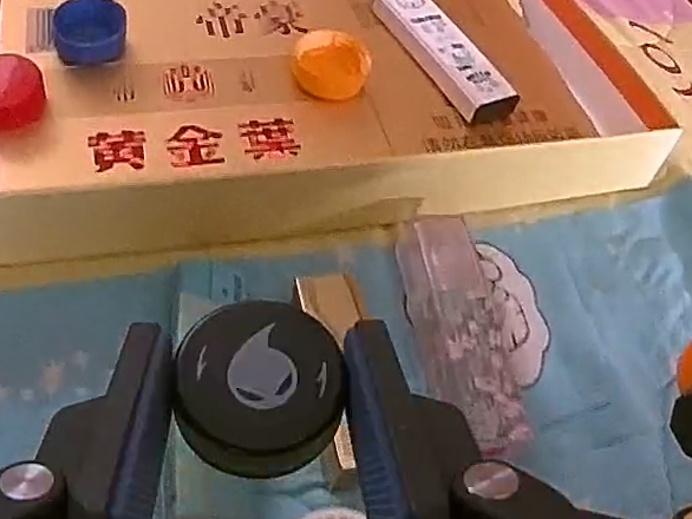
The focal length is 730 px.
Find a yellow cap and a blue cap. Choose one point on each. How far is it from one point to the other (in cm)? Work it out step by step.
Yellow cap: at (330, 63), depth ~ 28.5 cm
Blue cap: at (87, 26), depth ~ 28.0 cm
Offset across the image ~ 9.7 cm
Depth offset = 28.5 - 28.0 = 0.5 cm
Total distance = sqrt(offset across the image**2 + depth offset**2) = sqrt(9.7**2 + 0.5**2) = 9.7 cm
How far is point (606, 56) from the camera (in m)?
0.29
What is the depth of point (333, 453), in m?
0.18
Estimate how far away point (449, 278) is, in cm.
21.0
